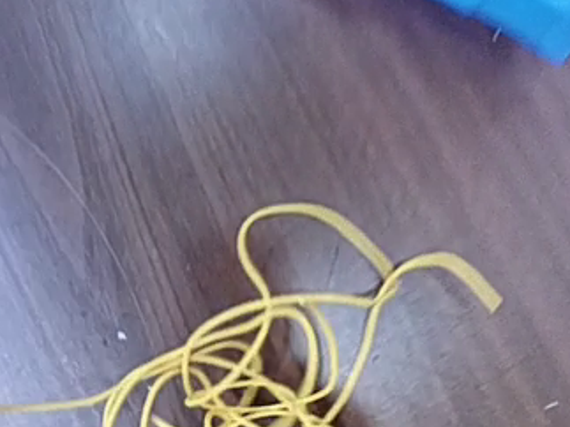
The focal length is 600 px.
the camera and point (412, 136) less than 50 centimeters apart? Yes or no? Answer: Yes.
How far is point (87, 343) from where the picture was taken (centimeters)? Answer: 21.1 centimeters.
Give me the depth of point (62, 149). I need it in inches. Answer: 8.9 inches.
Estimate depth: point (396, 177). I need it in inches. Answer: 8.8 inches.
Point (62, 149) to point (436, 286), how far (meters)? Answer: 0.153 meters.
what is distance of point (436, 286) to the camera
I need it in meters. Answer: 0.216 meters.
